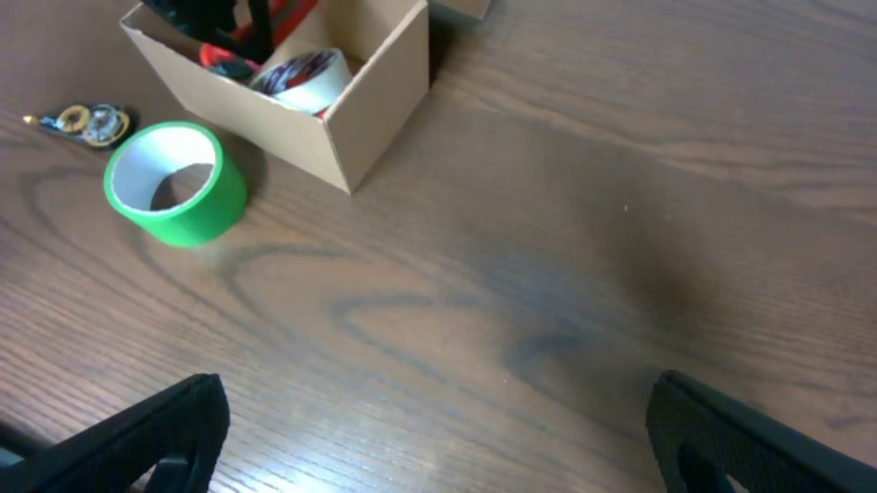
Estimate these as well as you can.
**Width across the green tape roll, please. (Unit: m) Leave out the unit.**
0.08

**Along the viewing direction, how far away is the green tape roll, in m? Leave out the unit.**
0.37

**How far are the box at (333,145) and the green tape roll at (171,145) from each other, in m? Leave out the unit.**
0.16

